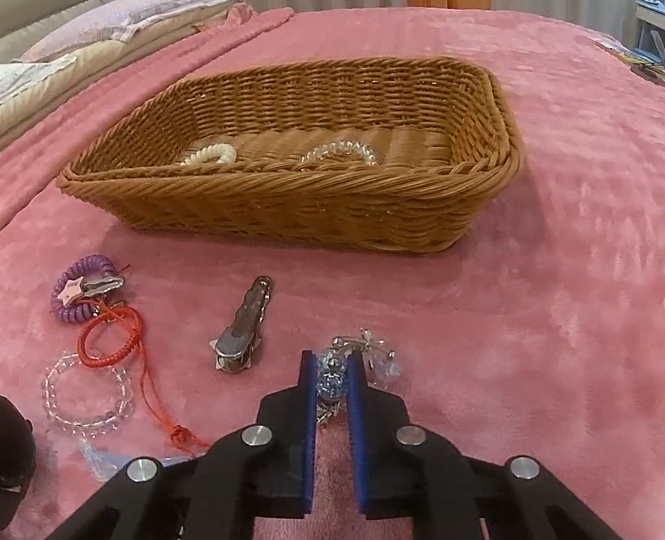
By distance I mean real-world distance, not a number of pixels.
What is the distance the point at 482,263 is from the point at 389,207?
6.5 centimetres

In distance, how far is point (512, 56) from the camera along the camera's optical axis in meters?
0.47

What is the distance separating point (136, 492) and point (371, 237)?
0.15 metres

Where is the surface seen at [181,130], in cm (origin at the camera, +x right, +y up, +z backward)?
(-14.2, 13.2, -31.1)

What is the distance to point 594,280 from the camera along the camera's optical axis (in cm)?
15.9

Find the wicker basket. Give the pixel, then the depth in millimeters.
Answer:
(309, 204), 165 millimeters

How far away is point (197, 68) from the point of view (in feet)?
2.07

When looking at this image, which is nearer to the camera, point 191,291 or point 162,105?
point 191,291

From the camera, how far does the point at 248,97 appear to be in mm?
304

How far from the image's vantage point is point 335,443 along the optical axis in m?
0.13

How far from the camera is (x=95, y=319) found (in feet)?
0.60

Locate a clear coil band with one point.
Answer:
(340, 152)

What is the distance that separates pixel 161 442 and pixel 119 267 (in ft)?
0.44

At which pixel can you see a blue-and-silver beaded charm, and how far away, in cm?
(376, 357), 14.9 cm

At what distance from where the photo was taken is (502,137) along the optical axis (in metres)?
0.15

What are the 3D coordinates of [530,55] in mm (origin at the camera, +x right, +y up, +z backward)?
(334, 364, -482)

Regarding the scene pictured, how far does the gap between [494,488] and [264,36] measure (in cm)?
100.7

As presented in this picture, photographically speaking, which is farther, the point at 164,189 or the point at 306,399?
the point at 164,189

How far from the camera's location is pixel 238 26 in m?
0.99

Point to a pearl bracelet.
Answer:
(209, 155)

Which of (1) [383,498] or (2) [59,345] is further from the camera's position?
(2) [59,345]

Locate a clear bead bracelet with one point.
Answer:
(88, 395)

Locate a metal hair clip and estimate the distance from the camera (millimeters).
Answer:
(243, 328), 165 millimeters
